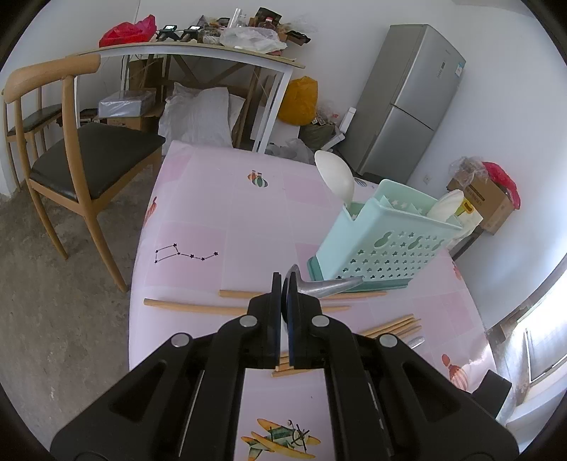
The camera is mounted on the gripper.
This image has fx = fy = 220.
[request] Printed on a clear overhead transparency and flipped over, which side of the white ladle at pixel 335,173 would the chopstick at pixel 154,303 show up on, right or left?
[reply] right
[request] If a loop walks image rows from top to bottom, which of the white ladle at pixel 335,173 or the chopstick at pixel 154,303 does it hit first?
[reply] the white ladle
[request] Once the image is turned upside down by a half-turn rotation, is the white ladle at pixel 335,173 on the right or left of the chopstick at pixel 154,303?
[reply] left
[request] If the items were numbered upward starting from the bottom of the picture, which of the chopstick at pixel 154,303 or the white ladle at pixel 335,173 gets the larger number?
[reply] the white ladle
